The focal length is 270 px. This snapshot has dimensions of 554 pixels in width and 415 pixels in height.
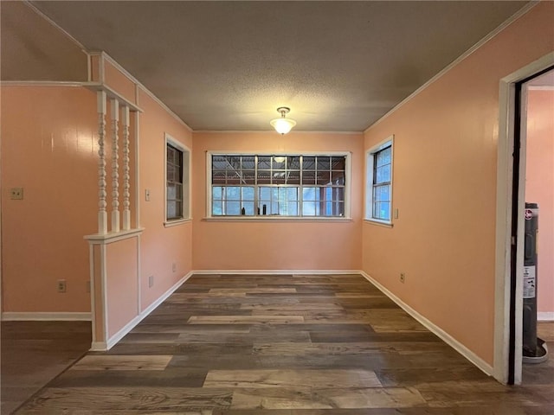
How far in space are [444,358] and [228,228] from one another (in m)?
3.43

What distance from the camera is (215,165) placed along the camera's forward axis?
4.79 m

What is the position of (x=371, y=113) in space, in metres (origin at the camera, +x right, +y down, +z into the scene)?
(1.30, -1.28, 3.68)

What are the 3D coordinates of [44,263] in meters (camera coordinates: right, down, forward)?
(-2.47, 0.59, 2.86)

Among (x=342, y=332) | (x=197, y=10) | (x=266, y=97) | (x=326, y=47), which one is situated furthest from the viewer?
(x=266, y=97)

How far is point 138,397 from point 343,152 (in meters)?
4.17

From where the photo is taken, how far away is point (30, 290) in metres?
2.86

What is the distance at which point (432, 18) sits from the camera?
176 cm

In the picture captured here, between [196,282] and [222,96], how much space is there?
108 inches

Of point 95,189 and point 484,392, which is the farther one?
point 95,189

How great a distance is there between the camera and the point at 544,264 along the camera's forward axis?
9.09 ft

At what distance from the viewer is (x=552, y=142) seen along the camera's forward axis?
2713 millimetres

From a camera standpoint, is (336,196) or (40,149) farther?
(336,196)

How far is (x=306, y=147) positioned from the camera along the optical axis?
462 cm

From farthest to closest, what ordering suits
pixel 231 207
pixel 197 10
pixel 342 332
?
pixel 231 207, pixel 342 332, pixel 197 10

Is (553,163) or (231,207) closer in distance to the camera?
(553,163)

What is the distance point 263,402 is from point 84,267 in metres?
2.40

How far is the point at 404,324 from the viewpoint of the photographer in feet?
9.02

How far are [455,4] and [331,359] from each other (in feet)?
8.44

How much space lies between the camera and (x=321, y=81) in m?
2.67

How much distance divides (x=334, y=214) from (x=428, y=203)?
7.27 ft

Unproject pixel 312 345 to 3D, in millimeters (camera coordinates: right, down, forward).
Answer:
(305, 1199, 2338)

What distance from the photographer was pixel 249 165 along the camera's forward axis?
189 inches
